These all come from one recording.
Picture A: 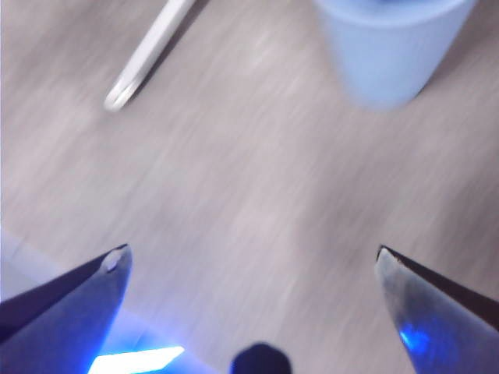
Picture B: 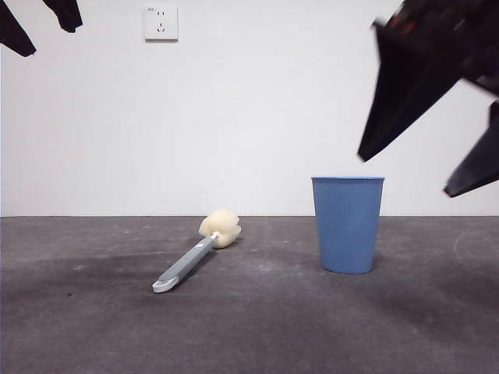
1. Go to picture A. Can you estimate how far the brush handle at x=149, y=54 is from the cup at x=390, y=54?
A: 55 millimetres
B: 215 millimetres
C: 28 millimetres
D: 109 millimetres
B
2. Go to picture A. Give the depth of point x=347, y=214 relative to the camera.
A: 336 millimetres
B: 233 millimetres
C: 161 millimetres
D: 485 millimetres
B
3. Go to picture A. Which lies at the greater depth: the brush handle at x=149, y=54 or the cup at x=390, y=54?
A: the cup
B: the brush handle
B
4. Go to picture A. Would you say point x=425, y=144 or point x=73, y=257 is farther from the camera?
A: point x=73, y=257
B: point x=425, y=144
A
